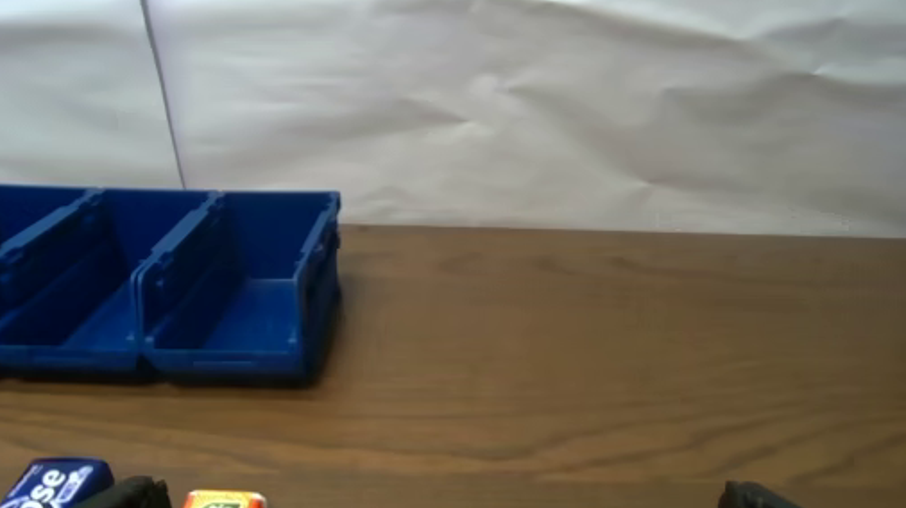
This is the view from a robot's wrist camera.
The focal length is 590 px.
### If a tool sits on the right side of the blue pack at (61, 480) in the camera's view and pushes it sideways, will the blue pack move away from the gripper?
Yes

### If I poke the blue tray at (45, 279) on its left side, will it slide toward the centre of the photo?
Yes

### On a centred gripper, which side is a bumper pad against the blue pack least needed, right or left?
Right

